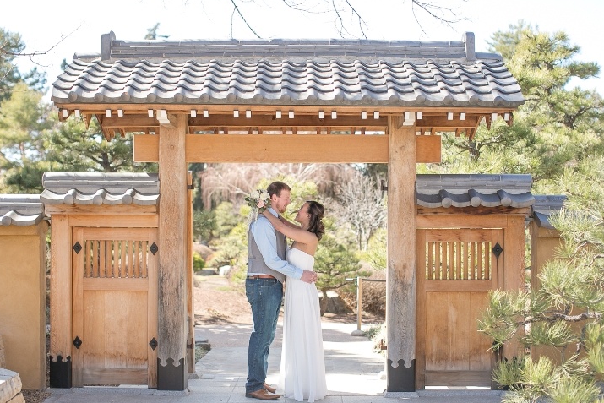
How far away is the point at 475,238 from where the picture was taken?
5.97m

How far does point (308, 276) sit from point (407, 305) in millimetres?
883

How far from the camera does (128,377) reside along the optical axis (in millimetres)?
5946

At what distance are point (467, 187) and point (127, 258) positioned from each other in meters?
3.00

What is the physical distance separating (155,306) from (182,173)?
3.81ft

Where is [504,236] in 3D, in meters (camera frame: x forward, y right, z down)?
(5.93, 1.74, 0.30)

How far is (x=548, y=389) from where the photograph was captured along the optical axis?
12.2 ft

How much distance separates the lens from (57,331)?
5.91 m

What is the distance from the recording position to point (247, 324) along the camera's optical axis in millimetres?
14180

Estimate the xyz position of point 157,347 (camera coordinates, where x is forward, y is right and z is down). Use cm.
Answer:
(588, -123, 124)

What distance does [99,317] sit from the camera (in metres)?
5.99

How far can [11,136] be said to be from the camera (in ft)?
62.2

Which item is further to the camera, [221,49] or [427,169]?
[427,169]

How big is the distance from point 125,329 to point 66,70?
2260mm

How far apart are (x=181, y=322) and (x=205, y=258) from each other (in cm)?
1709

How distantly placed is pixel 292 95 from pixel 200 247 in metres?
18.4

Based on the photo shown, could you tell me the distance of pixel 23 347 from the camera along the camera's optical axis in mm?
6125

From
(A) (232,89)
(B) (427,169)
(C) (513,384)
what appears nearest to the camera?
(C) (513,384)

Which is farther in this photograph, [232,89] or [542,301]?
[232,89]

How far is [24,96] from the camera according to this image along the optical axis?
20520 millimetres

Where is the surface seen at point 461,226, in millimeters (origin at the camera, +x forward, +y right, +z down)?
(5929, 1371, 217)

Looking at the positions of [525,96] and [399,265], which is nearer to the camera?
[399,265]

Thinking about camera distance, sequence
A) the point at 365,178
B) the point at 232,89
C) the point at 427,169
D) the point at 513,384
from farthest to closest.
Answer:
the point at 365,178
the point at 427,169
the point at 232,89
the point at 513,384
